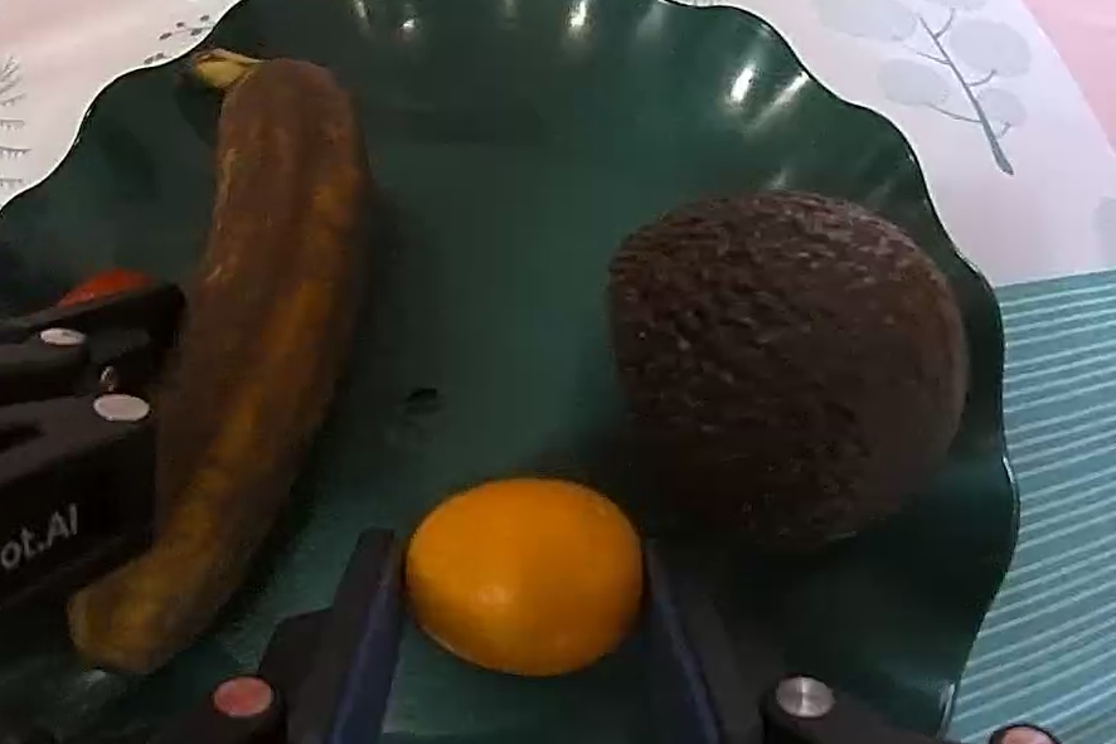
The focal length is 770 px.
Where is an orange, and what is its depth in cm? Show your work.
Pixel: (519, 572)
Edge pixels: (523, 479), (523, 674)
Span in pixels = 674 - 479 = 195 px
True span ≈ 2.9 cm
Depth = focal length * true span / span in pixels = 770 * 2.9 / 195 = 11.5 cm
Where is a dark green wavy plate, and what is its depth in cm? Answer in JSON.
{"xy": [548, 106], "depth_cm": 18.5}
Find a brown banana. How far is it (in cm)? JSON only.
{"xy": [275, 298], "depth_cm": 13.7}
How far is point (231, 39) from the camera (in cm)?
18.6
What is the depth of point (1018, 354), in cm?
16.7
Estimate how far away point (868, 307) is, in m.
0.109
